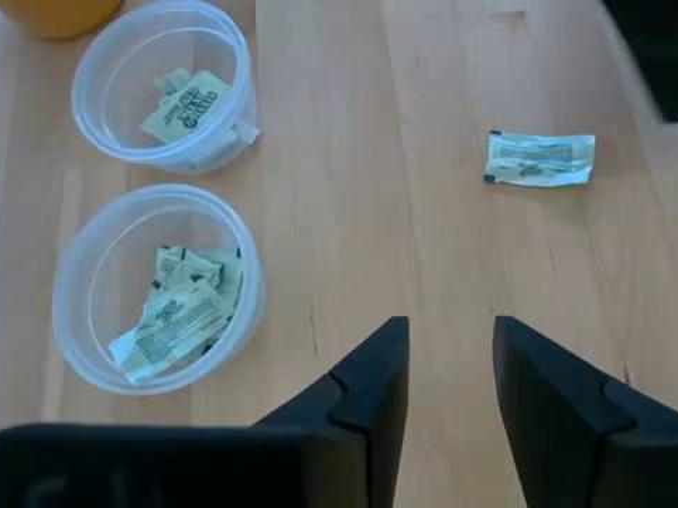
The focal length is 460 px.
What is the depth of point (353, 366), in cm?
7.8
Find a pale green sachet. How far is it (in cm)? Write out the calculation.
Pixel: (534, 161)
Opposite edges: (489, 158), (592, 162)
Span in the image = sqrt((592 - 489)^2 + (162 - 158)^2) = 103 px
Actual span: about 5.9 cm
Depth = focal length * actual span / span in the image = 460 * 5.9 / 103 = 26.3 cm
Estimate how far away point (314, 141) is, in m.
0.30
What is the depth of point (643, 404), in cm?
6.5
